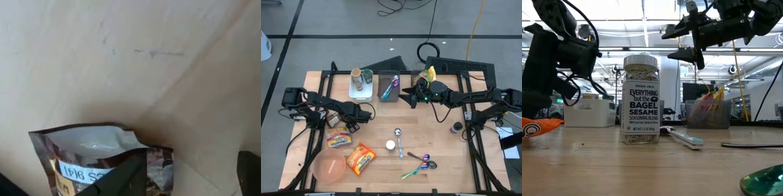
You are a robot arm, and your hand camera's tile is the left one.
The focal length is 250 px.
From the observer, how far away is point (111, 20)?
104mm

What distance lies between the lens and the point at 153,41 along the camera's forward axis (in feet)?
0.32

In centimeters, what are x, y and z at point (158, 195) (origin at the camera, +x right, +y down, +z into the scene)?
(1.3, 4.5, 11.0)

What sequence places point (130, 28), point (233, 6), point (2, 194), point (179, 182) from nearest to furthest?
1. point (233, 6)
2. point (130, 28)
3. point (179, 182)
4. point (2, 194)

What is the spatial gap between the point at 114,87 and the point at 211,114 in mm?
46

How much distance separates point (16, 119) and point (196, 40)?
12.7 centimetres

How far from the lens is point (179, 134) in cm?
11.2

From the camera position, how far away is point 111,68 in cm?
11.4

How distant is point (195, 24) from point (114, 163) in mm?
61

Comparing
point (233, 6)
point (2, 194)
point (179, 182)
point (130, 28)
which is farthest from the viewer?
point (2, 194)

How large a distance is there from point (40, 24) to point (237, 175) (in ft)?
0.37

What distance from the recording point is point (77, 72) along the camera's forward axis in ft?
0.41

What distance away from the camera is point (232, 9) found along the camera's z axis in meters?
0.08

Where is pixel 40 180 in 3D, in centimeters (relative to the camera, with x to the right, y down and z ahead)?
(-6.4, 6.0, 18.8)

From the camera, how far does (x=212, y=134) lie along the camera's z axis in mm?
103

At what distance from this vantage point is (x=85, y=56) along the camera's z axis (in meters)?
0.12

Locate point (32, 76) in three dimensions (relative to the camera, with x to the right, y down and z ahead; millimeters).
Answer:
(-51, -11, 142)

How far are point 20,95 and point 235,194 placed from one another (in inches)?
5.08

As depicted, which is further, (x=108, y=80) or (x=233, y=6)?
(x=108, y=80)

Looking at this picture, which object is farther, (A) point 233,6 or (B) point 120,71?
(B) point 120,71

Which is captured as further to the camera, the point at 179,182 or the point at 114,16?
the point at 179,182

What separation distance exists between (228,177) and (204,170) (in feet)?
0.04

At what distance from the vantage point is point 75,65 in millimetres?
123
